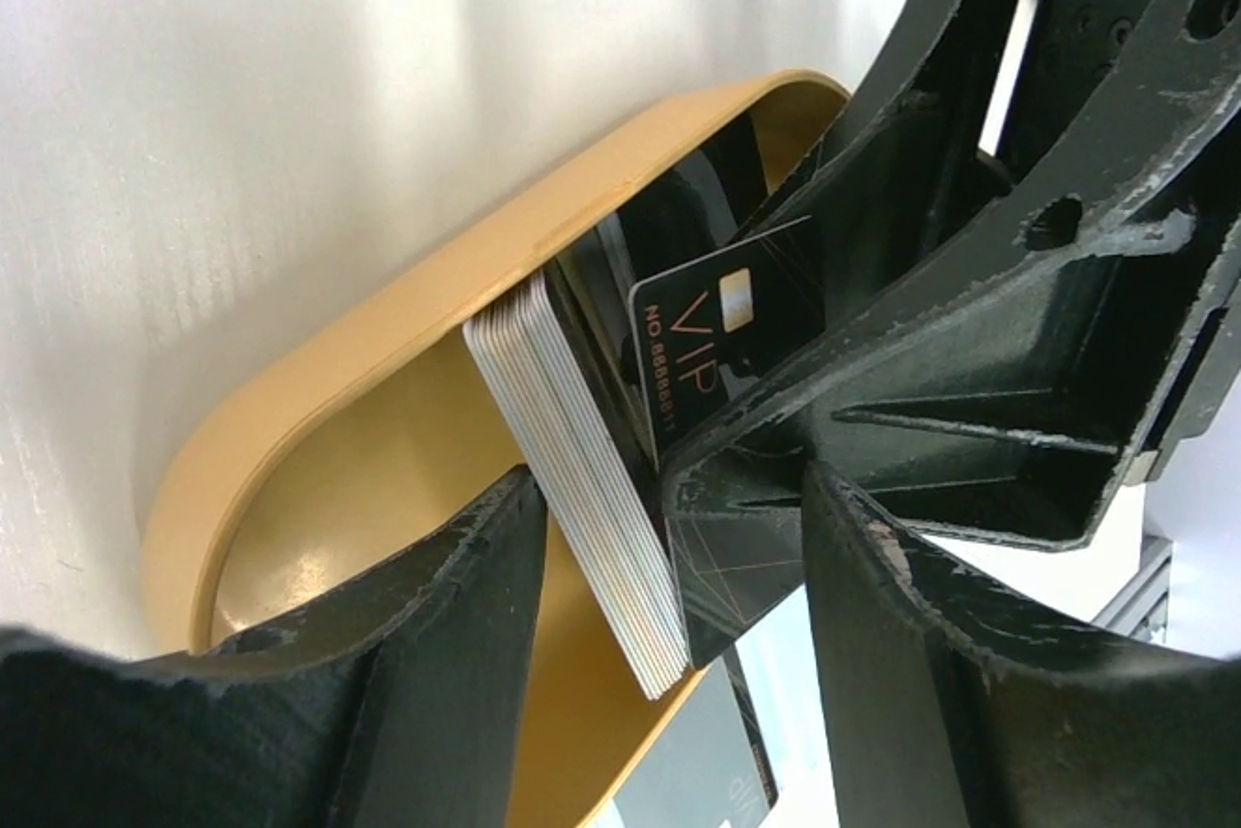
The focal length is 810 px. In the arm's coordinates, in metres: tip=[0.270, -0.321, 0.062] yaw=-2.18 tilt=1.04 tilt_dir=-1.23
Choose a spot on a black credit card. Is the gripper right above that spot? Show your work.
Black credit card: at (725, 313)
Going straight down, the gripper lands at: (670, 482)
Error right in the picture ≈ 0.014 m
Error up in the picture ≈ 0.031 m
Picture right, in the arm's axes = (cos(yaw), sin(yaw)) = (cos(-2.18), sin(-2.18)) = (-0.572, -0.820)
Picture up, in the arm's axes = (-sin(yaw), cos(yaw)) = (0.820, -0.572)
Move = error right · picture right + error up · picture up = 0.014 · (-0.572, -0.820) + 0.031 · (0.820, -0.572) = (0.017, -0.029) m
New position = tip + move = (0.270, -0.321) + (0.017, -0.029) = (0.287, -0.350) m
Distance to move = √(0.017² + (-0.029)²) = 0.034 m
Lined up (within 0.02 m)? 0.034 ≥ 0.02, so no
